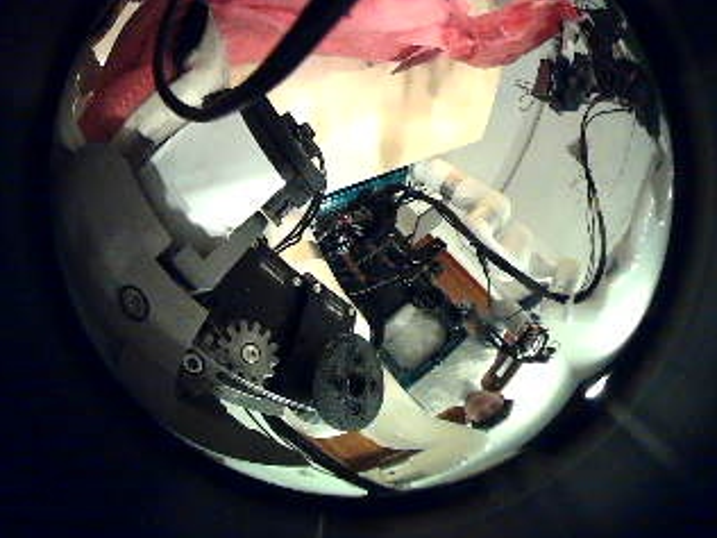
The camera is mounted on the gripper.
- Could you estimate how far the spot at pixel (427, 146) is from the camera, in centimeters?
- 35.3 centimeters.
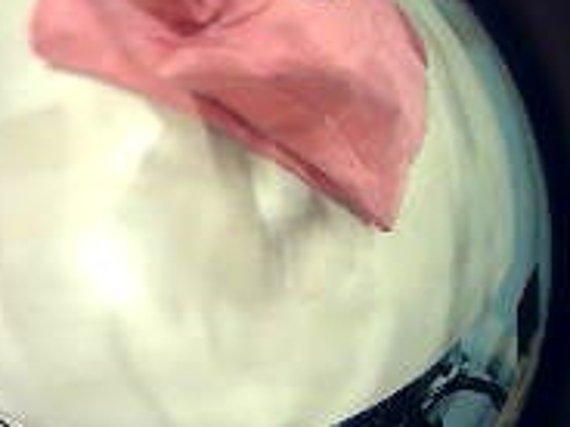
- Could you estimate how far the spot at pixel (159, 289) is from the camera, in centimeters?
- 13.8 centimeters.
